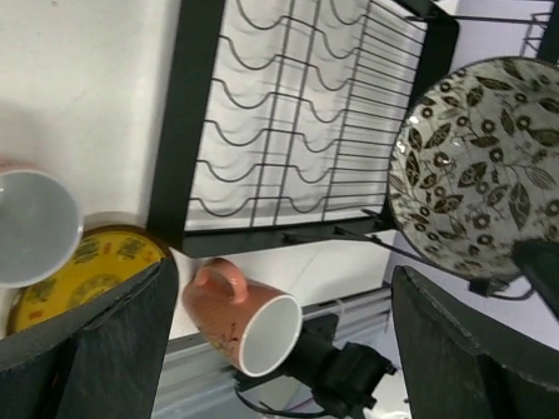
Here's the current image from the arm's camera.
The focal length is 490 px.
the mug at x=249, y=320 L/R of the gripper:
left
lateral correction for the yellow plate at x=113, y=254:
left by 16 cm
fingertips → the dish rack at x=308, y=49:
39 cm
fingertip approach offset of the yellow plate:
15 cm
